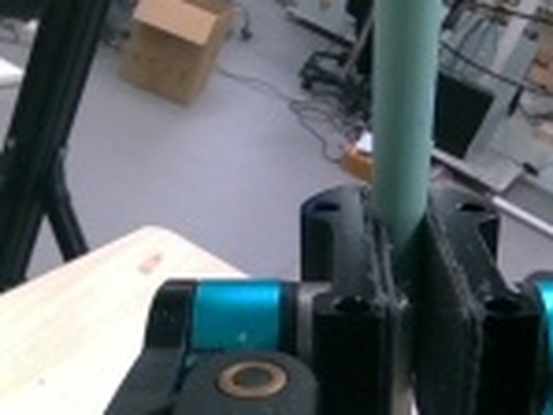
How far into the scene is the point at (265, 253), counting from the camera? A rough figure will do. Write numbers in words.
two hundred twenty-five centimetres
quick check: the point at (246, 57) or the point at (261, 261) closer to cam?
the point at (261, 261)
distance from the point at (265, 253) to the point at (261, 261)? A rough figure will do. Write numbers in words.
four centimetres
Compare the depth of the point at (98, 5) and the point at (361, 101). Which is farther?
the point at (361, 101)
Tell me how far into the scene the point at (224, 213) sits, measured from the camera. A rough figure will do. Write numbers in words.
two hundred forty centimetres
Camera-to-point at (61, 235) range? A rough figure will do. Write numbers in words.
one hundred fifty-two centimetres
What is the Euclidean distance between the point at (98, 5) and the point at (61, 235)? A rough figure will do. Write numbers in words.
forty-three centimetres
